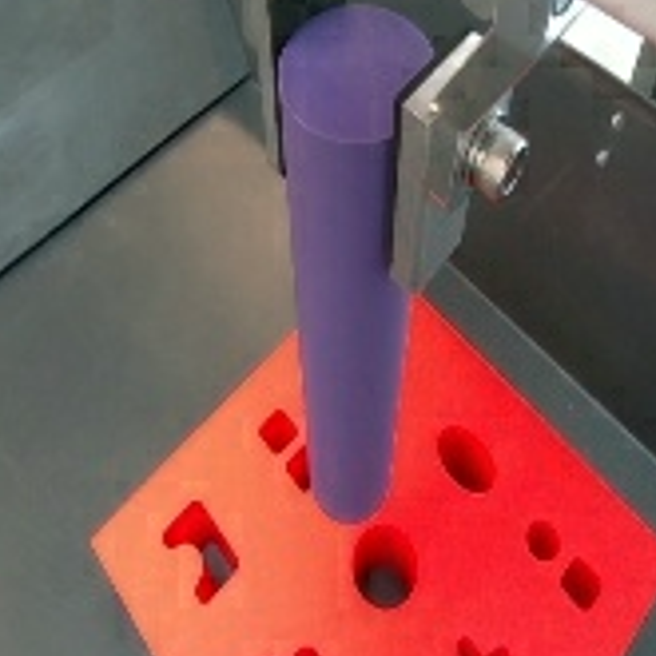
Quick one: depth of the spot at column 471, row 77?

Estimated at 4.6 inches.

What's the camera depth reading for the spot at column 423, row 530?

Somewhere near 13.5 inches.

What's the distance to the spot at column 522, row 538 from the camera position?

13.4 inches from the camera.

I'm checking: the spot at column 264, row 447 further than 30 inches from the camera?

No

